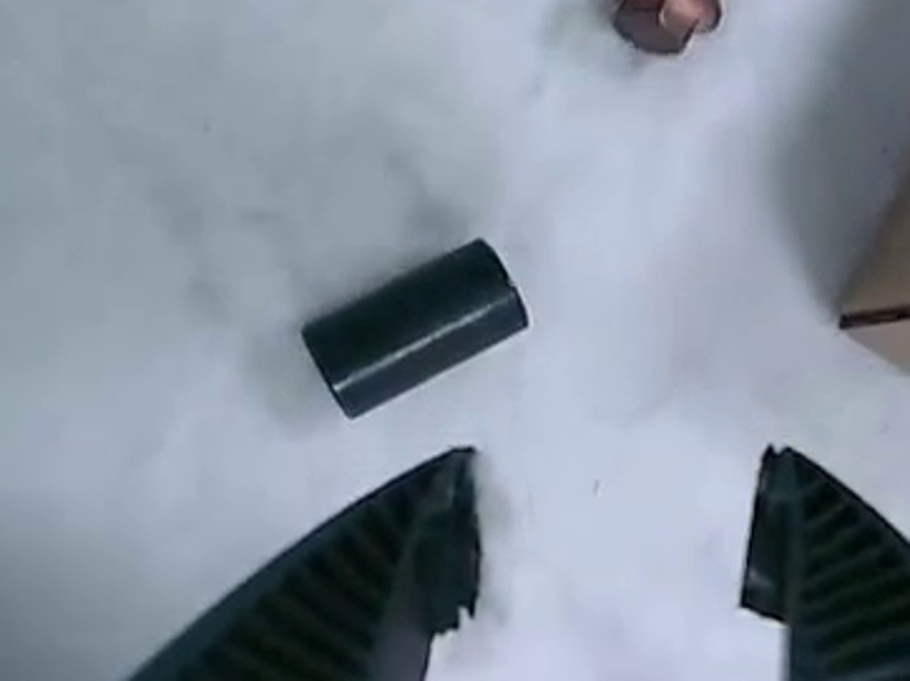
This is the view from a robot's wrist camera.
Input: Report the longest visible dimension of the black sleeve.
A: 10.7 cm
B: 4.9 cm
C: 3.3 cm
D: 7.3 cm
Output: C: 3.3 cm
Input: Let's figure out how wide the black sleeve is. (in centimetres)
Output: 1.7 cm
